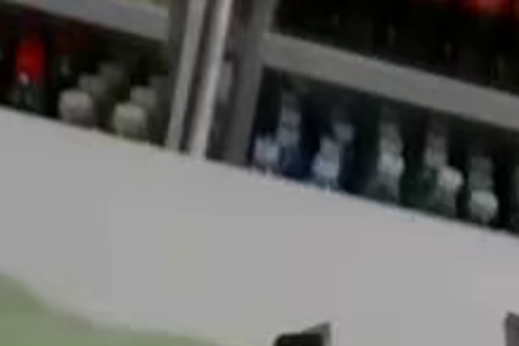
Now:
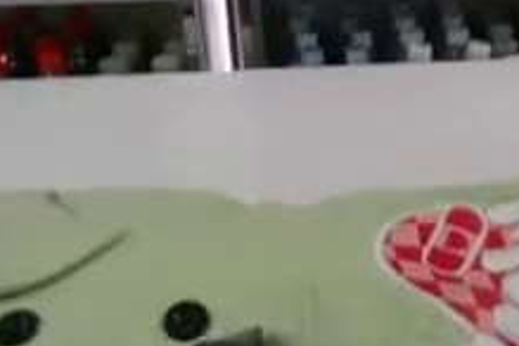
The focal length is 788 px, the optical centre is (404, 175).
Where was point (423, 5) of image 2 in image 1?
[412, 118]
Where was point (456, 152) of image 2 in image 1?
[311, 303]
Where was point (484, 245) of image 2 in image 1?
out of view
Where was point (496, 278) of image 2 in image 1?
out of view
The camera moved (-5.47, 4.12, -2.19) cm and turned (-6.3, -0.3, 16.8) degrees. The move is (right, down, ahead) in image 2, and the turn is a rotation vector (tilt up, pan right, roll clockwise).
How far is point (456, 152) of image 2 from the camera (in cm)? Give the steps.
Same point in image 1: (311, 303)
Lens distortion: small
Without the rotation = (311, 303) rotated by (6.3, 0.3, -16.8) degrees = (344, 237)
Shift in x = 344 - 456 = -112 px
Pixels from centre = 344 - 404 = -60 px
Depth = (focal length × move right - pixels from centre × move ahead) / shift = (788 × (-5.47) - (-60) × (-2.19)) / (-112) = (-4310.36 - 131.4) / (-112) = -4441.76 / (-112) = 39.7 cm
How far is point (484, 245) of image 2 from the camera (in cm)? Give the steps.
Same point in image 1: out of view, so can't triangulate
Estimated depth ≈ 29.7 cm
